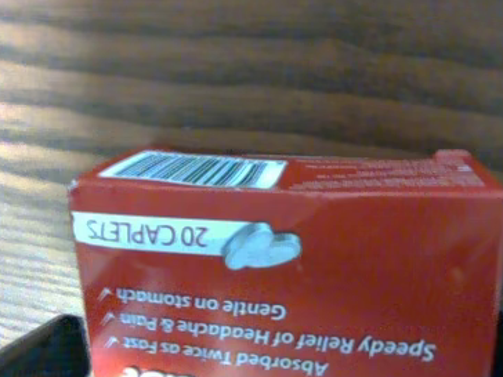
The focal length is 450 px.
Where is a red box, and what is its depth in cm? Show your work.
Position in the image: (292, 275)
Endpoints: (83, 286), (499, 286)
Size in the image = 499 − 83 = 416 px
Real size ≈ 6.5 cm
Depth = focal length × real size / size in the image = 450 × 6.5 / 416 = 7.0 cm
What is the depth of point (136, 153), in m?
0.09
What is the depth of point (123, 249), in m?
0.07
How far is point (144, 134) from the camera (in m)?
0.10
